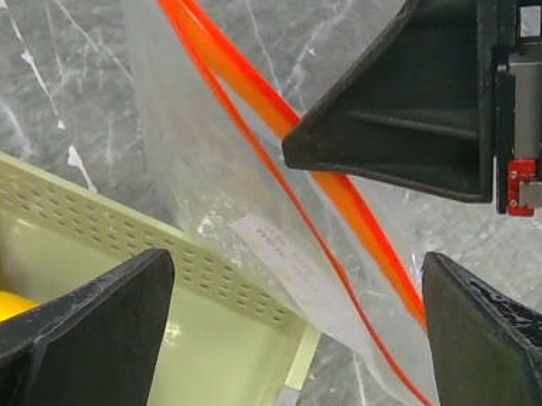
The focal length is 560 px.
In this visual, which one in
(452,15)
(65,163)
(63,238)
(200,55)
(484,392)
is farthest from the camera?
(65,163)

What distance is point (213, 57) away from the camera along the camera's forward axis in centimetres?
20.2

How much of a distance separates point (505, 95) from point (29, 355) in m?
0.127

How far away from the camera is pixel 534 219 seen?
52.9cm

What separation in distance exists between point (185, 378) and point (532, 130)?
33.0cm

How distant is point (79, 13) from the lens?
22.33 inches

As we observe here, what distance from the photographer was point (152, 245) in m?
0.408

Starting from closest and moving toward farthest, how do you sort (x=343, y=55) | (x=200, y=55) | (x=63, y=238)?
(x=200, y=55), (x=63, y=238), (x=343, y=55)

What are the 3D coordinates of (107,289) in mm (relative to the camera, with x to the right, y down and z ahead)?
(-33, 18, 117)

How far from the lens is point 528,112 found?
0.146 m

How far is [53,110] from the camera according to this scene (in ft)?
1.671

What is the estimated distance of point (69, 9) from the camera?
0.567 meters

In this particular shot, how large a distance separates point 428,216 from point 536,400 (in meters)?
0.459

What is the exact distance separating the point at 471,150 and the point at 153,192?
0.349 metres

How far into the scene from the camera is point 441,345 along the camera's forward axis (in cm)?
11.4

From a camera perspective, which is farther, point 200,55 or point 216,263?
point 216,263

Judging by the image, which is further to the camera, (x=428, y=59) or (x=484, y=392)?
(x=428, y=59)

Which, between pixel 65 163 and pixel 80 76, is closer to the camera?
pixel 65 163

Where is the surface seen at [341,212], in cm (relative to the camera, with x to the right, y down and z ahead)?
(2.9, 0.4, 22.8)

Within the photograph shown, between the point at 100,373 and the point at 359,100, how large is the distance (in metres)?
0.122

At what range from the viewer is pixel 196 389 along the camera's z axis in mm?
410

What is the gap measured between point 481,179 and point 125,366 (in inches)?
4.61

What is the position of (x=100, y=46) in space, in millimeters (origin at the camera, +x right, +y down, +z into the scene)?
(-163, -151, 551)
